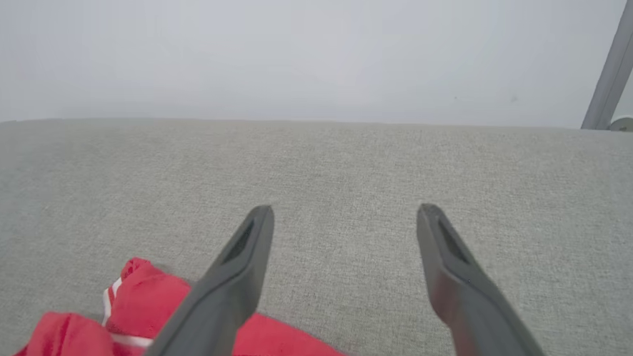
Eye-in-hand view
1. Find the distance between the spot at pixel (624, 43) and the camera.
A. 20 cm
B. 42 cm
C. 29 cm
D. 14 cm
B. 42 cm
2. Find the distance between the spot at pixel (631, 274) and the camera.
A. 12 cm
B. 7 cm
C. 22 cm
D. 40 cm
C. 22 cm
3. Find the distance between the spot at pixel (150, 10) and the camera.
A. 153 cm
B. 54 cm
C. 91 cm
B. 54 cm
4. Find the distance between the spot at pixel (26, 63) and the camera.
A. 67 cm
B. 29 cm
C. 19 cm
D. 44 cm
A. 67 cm
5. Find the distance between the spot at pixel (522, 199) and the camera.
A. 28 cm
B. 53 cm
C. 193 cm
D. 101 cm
A. 28 cm
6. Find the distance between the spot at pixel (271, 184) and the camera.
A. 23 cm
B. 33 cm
B. 33 cm
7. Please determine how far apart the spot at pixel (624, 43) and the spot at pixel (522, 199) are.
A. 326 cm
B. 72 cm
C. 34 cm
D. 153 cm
C. 34 cm
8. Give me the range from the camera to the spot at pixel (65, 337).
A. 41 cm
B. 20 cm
B. 20 cm
